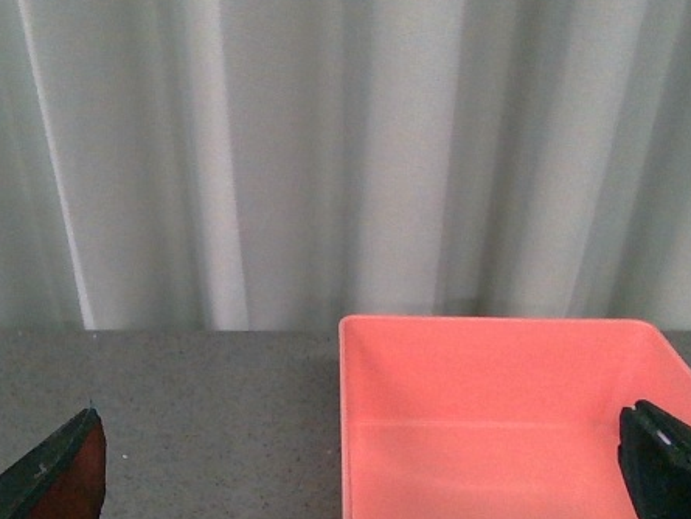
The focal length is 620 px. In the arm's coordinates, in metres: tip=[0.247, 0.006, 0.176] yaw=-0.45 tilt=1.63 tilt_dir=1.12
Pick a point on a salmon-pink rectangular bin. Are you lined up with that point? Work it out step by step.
Salmon-pink rectangular bin: at (500, 370)
Where the gripper would land, going straight down: below the picture
Offset right in the picture ≈ 0.154 m
Offset up in the picture ≈ 0.348 m
Picture right, in the arm's axes = (cos(yaw), sin(yaw)) = (cos(-0.45), sin(-0.45)) = (0.900, -0.435)
Picture up, in the arm's axes = (-sin(yaw), cos(yaw)) = (0.435, 0.900)
Move = offset right × picture right + offset up × picture up = 0.154 × (0.900, -0.435) + 0.348 × (0.435, 0.900) = (0.290, 0.246) m
New position = tip + move = (0.247, 0.006) + (0.290, 0.246) = (0.537, 0.252) m
Distance to move = √(0.290² + 0.246²) = 0.380 m
Lined up (within 0.02 m)? 0.380 ≥ 0.02, so no
